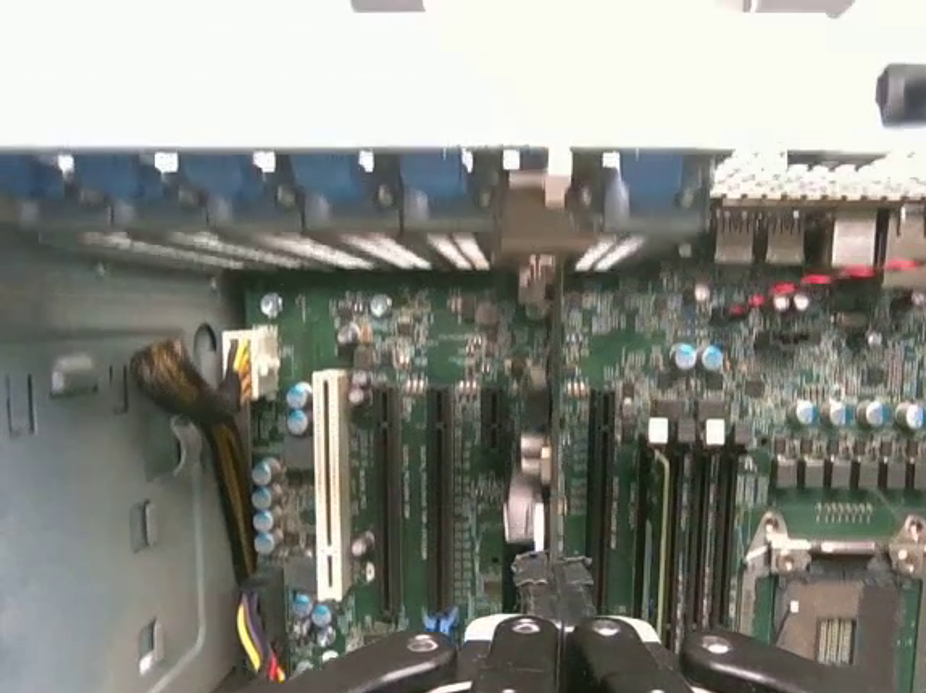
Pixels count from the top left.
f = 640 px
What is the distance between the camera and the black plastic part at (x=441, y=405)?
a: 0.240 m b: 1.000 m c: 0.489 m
a
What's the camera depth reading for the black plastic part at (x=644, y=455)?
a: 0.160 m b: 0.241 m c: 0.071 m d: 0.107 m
b
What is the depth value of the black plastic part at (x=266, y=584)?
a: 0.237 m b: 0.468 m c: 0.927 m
a
